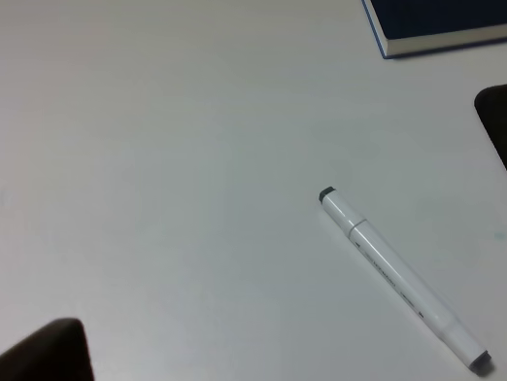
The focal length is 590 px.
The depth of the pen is three hundred eighty-nine millimetres.
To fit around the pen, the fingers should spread seventeen millimetres.
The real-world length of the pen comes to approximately one hundred fifty-six millimetres.
